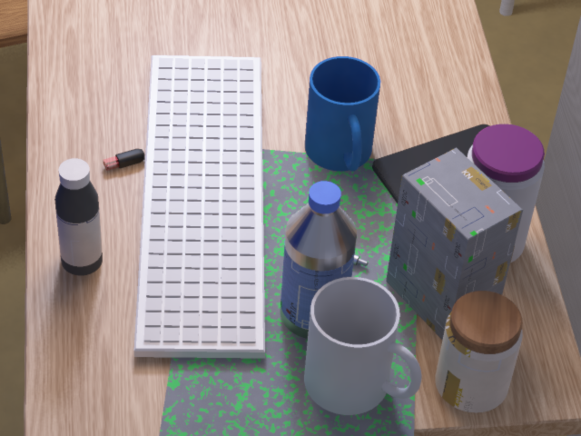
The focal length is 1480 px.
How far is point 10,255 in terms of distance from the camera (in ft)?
8.949

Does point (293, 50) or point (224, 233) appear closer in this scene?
point (224, 233)

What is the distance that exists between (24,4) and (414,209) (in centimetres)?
124.7

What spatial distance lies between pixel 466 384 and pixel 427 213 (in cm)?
16.7

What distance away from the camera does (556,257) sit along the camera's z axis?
2532 millimetres

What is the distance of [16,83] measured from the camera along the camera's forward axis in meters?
3.033

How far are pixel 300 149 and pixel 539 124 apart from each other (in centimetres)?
143.6

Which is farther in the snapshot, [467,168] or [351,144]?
[351,144]

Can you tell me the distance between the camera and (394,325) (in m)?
1.380

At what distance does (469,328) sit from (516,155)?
0.204 m

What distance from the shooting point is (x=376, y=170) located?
5.429 ft

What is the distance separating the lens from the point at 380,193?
1.641 m

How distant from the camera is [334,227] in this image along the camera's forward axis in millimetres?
1402

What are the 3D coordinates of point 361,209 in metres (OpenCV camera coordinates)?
(0.078, -0.009, 1.624)

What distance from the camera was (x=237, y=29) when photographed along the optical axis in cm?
181.5

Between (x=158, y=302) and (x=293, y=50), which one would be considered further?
(x=293, y=50)

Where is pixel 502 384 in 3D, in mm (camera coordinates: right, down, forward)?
(204, 160, 1425)
